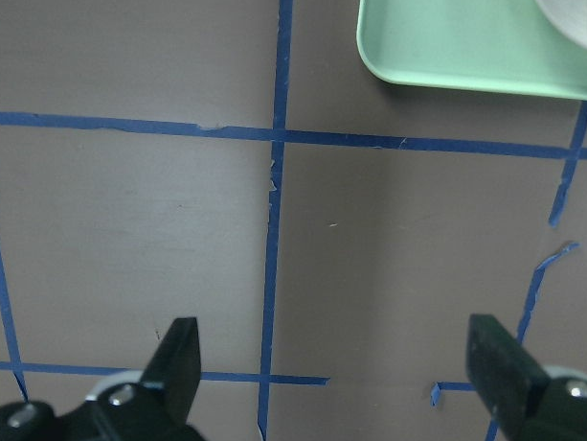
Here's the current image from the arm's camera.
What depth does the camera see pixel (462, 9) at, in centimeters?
32.0 cm

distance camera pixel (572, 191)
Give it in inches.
14.6 in

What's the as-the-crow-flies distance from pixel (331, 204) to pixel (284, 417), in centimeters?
23.1 cm

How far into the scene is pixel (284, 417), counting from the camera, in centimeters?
45.4 cm

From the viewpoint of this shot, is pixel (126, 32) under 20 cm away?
no

